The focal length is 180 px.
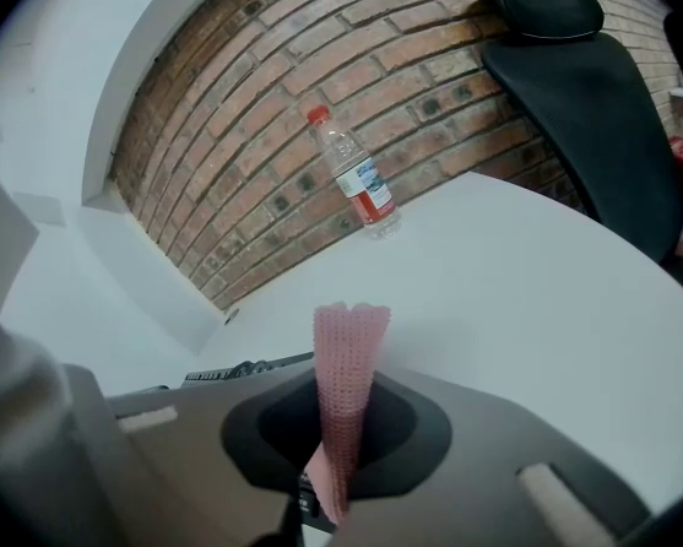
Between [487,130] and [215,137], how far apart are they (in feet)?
1.918

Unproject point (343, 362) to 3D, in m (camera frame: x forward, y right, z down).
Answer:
(0.071, 0.001, 0.036)

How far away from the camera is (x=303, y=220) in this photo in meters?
0.416

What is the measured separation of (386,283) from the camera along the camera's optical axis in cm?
21.6

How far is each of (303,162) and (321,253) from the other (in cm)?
20.6

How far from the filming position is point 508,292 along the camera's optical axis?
0.377 ft

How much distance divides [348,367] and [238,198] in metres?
0.469

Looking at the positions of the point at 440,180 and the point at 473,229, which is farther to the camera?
the point at 440,180

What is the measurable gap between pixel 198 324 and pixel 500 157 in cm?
101.4

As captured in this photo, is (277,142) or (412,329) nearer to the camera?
(412,329)

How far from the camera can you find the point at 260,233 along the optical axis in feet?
1.466

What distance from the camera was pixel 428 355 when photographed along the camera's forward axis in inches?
4.91

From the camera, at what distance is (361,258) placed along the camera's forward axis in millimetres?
303

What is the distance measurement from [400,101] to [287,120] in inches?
8.64

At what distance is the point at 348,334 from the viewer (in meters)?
0.069

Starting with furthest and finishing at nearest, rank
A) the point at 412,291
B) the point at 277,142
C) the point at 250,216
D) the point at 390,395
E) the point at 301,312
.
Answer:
the point at 250,216
the point at 277,142
the point at 301,312
the point at 412,291
the point at 390,395

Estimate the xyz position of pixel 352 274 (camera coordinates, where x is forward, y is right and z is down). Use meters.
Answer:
(0.279, 0.017, 0.001)

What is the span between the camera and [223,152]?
1.110 ft

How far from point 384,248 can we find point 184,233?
0.594 m

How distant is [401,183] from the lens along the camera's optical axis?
0.345m

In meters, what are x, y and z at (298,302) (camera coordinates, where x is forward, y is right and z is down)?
(0.320, -0.076, 0.051)

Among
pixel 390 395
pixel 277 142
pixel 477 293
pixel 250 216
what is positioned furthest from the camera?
pixel 250 216

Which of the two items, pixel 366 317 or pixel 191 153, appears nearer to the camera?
pixel 366 317
